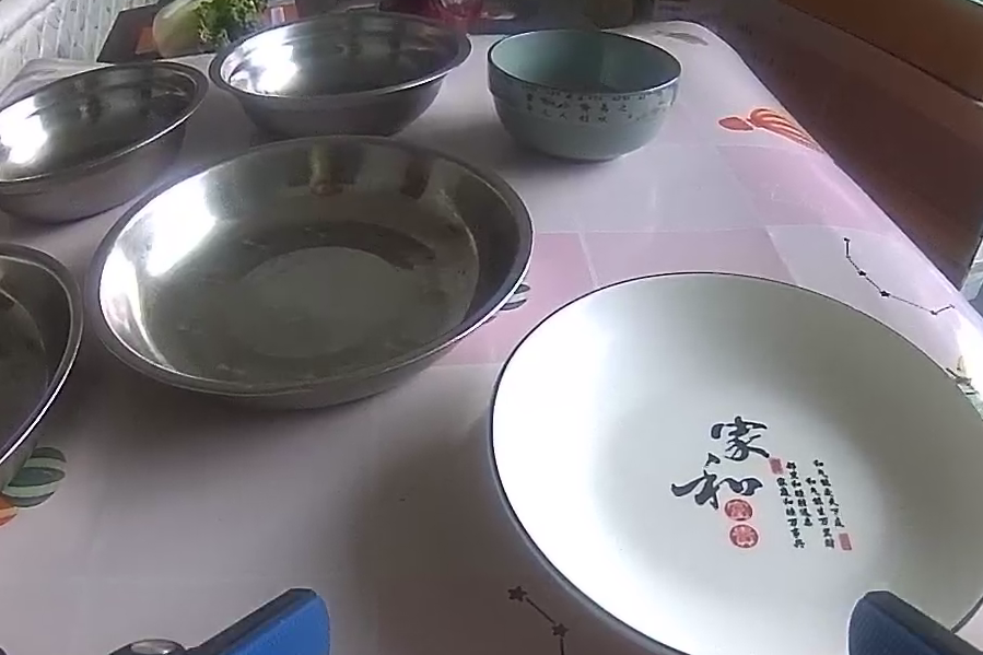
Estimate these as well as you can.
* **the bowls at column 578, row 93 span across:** 10.6 centimeters
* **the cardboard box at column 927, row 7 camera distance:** 90.7 centimeters
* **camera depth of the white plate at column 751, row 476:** 29.6 centimeters
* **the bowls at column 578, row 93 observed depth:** 42.3 centimeters
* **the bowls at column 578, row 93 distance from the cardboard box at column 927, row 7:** 74.6 centimeters
